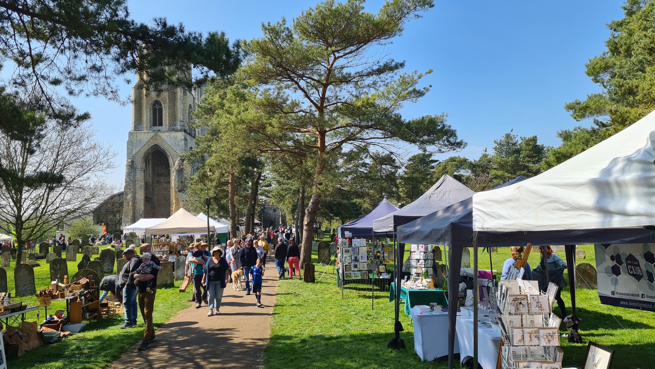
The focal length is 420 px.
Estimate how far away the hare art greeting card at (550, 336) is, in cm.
431.6
